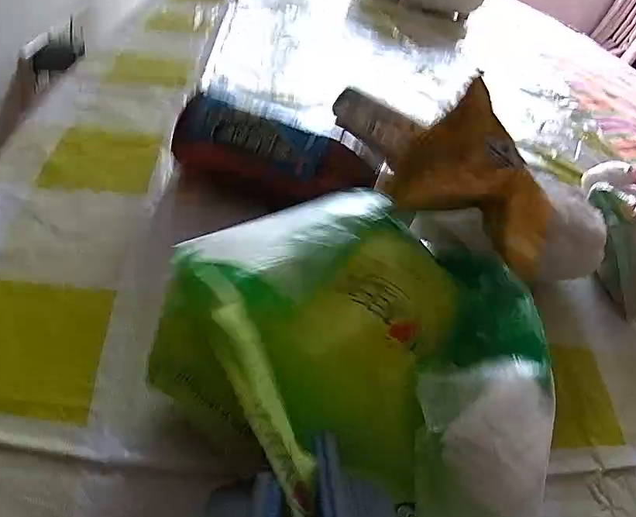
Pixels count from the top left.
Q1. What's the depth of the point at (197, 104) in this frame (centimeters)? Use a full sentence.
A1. From the viewpoint of this photo, the point at (197, 104) is 19.2 cm away.

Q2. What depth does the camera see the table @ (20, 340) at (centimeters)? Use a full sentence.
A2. The distance between the lens and the table @ (20, 340) is 13.9 cm.

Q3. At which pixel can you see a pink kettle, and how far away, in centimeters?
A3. I don't see a pink kettle.

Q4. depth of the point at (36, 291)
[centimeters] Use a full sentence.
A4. In camera coordinates, the point at (36, 291) has a depth of 15.5 cm.

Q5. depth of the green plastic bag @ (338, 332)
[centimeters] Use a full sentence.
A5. The range from the camera to the green plastic bag @ (338, 332) is 12.2 cm.

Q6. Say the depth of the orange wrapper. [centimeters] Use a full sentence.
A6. The z-distance from the camera to the orange wrapper is 15.0 cm.

